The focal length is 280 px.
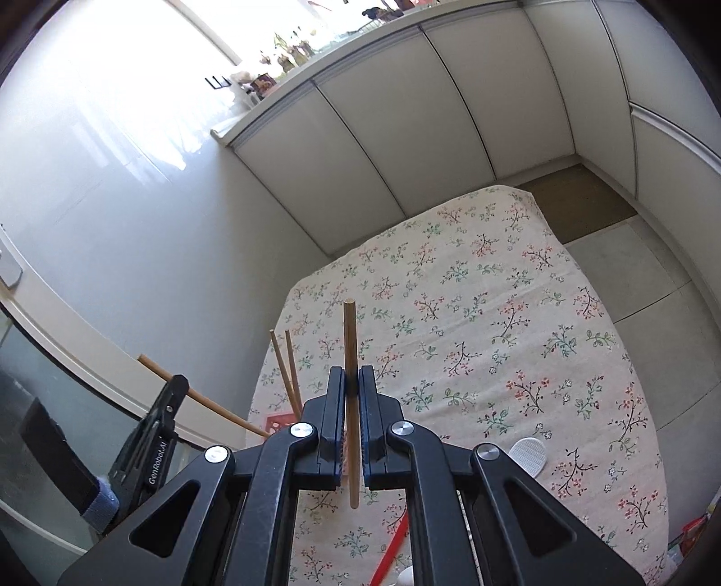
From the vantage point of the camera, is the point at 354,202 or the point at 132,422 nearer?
the point at 132,422

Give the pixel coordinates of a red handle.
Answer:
(392, 550)

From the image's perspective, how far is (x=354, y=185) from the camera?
972 millimetres

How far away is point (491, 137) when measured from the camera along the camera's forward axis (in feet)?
2.48

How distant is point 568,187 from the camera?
750 mm

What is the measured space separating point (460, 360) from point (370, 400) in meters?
0.29

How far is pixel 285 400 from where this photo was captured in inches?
18.99

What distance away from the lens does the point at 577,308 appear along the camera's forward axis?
27.4cm

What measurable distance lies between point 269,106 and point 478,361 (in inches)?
37.63

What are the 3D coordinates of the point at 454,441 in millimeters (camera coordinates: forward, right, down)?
(284, 121, 162)

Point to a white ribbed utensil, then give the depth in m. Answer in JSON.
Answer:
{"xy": [528, 455], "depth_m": 0.218}

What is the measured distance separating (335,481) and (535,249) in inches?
17.25

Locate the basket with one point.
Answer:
(277, 424)

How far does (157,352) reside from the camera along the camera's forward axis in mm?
473

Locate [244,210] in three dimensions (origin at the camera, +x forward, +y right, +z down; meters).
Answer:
(0.857, -0.368, -0.322)

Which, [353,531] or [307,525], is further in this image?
[307,525]

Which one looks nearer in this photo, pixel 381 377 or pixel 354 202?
pixel 381 377

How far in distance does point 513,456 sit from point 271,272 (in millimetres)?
839

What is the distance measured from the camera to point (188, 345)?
21.62 inches

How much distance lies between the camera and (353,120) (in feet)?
2.55
